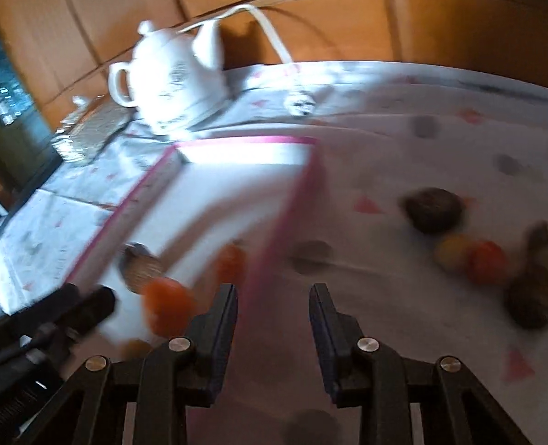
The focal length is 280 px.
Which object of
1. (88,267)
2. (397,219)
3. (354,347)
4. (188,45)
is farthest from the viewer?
(188,45)

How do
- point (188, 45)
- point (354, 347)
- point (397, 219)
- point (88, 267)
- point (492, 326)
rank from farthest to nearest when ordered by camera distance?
point (188, 45) → point (88, 267) → point (397, 219) → point (492, 326) → point (354, 347)

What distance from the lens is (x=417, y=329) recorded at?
144 millimetres

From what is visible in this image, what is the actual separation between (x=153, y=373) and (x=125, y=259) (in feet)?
0.527

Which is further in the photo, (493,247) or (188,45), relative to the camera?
(188,45)

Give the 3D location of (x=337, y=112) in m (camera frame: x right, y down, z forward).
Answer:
(0.079, -0.136, 0.325)

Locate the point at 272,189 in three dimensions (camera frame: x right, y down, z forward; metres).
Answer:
(-0.002, -0.030, 0.256)

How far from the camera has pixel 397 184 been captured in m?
0.224

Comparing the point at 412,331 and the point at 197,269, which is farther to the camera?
the point at 197,269

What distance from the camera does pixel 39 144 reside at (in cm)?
229.3

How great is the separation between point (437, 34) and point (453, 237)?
12.65 inches

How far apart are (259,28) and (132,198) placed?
0.346 metres

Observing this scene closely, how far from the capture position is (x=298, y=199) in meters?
0.216

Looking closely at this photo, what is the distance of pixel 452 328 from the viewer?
13.8 centimetres

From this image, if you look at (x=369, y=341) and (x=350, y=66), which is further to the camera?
(x=350, y=66)

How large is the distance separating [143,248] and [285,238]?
0.380 feet

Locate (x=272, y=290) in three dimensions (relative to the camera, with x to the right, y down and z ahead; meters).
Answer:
(-0.001, 0.047, 0.189)

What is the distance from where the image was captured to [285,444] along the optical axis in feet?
0.391

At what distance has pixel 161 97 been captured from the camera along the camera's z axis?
1.191ft

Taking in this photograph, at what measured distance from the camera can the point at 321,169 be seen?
0.255 metres

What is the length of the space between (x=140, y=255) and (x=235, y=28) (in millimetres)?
423

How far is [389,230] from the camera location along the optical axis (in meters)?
0.197

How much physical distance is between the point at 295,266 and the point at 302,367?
0.238 ft
